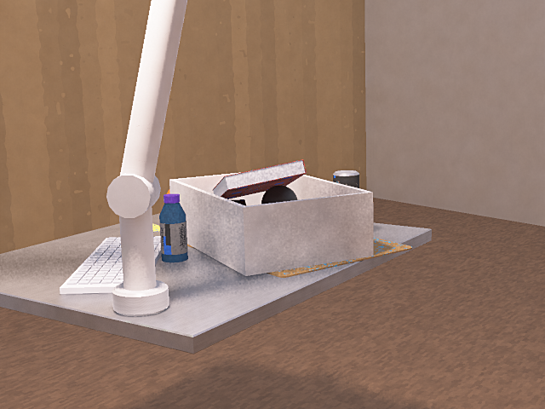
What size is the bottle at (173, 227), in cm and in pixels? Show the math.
Actual size ≈ 12.7 cm
Edge pixels: (171, 193), (175, 261)
Size in the image = √((175 − 171)² + (261 − 193)²) = 68 px
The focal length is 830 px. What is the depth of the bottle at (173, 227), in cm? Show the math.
Distance from the camera = focal length × actual size / size in the image = 830 × 12.7 / 68 = 155.0 cm
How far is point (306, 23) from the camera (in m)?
5.58
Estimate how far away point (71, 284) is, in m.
1.36
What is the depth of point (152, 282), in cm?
124.6
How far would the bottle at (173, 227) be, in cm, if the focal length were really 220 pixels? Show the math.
Distance from the camera = focal length × actual size / size in the image = 220 × 12.7 / 68 = 41.1 cm
